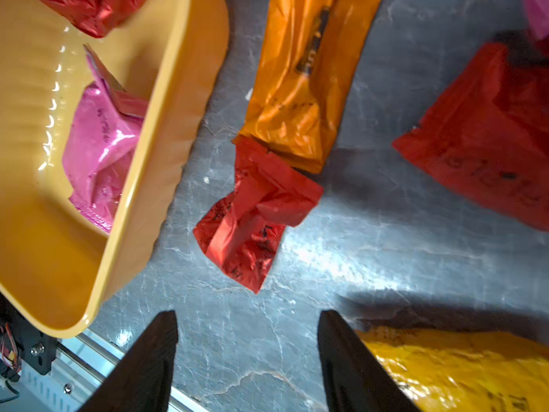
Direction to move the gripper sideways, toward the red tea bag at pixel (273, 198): right.
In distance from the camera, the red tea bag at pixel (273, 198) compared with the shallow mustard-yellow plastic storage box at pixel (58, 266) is closer.
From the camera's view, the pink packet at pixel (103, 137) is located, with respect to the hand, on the left.
